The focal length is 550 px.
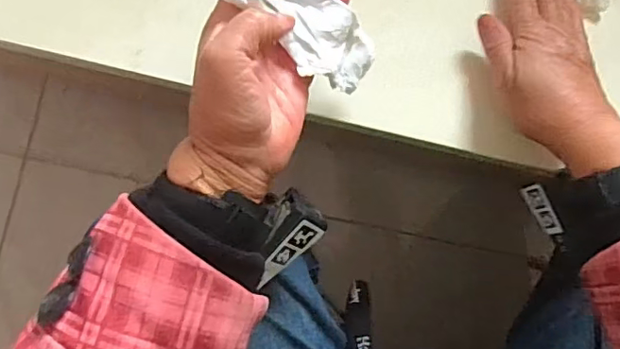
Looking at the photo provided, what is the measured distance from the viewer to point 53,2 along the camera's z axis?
379 mm

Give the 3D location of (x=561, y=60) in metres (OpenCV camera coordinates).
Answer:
(0.173, -0.079, 0.372)

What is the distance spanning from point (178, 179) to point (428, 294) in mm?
512

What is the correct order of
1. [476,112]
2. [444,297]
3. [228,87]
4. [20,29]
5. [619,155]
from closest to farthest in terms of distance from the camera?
[228,87] < [619,155] < [20,29] < [476,112] < [444,297]

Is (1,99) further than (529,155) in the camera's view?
Yes

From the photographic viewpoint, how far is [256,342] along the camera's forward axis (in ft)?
1.229

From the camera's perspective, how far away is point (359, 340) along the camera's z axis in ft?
1.390

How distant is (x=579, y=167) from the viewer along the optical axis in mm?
351

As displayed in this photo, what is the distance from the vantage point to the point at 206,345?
291 millimetres

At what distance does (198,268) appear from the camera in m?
0.284

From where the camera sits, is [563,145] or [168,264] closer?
[168,264]

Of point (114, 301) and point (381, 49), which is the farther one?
point (381, 49)

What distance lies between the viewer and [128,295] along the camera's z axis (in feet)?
0.925

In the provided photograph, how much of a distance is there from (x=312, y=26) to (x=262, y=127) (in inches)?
2.77

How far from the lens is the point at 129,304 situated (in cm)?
28.1

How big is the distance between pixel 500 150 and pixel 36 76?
51.1 cm

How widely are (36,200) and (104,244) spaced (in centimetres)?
41.8

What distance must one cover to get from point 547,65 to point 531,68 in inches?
0.42

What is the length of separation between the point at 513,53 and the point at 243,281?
0.789 ft

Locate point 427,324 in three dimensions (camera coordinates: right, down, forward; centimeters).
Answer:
(15.1, 19.0, 72.4)

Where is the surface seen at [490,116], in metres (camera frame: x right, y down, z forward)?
(0.138, -0.045, 0.420)

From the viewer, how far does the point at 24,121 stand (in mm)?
638

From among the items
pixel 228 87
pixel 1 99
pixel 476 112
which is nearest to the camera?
pixel 228 87
